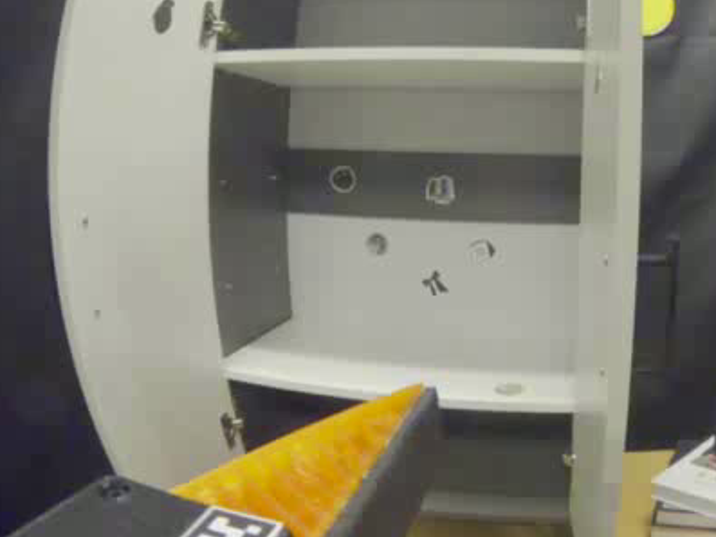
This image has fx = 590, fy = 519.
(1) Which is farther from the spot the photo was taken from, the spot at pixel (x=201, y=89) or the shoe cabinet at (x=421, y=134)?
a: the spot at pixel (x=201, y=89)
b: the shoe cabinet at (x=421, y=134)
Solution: b
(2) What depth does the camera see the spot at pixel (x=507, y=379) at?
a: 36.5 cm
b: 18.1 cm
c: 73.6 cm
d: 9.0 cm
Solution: c
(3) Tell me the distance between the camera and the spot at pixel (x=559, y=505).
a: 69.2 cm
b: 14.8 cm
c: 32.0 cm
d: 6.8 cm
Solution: a
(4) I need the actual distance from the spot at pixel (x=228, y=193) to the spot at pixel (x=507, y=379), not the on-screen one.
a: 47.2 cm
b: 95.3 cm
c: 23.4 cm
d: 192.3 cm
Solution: a
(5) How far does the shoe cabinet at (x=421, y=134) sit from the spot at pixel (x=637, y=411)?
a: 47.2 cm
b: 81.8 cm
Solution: b
